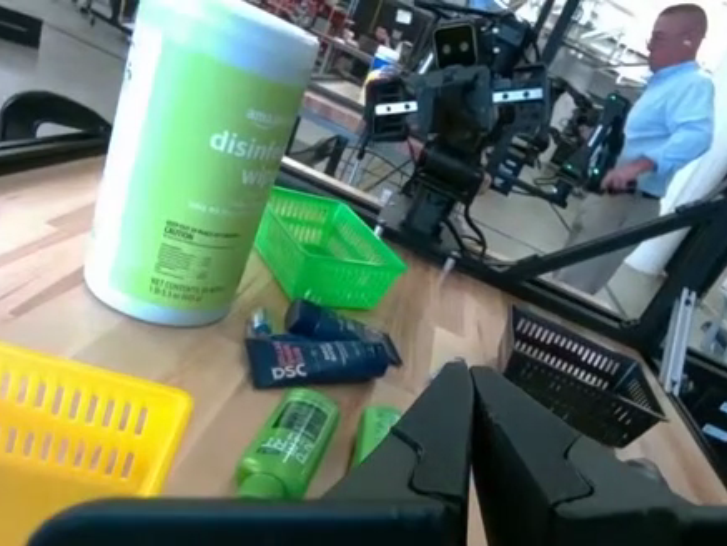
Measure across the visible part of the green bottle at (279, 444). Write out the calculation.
Physical size ≈ 3.7 cm
Endpoints: (258, 434), (318, 464)
Size in pixels = sqrt((318 - 258)^2 + (464 - 434)^2) = 67 px
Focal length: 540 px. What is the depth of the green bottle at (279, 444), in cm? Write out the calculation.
Depth = focal length * physical size / size in pixels = 540 * 3.7 / 67 = 29.8 cm
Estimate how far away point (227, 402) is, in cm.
34.6
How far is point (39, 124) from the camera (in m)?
0.567
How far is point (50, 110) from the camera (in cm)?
56.7
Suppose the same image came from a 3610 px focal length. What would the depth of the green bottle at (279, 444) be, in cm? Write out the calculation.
Depth = focal length * physical size / size in pixels = 3610 * 3.7 / 67 = 199.4 cm
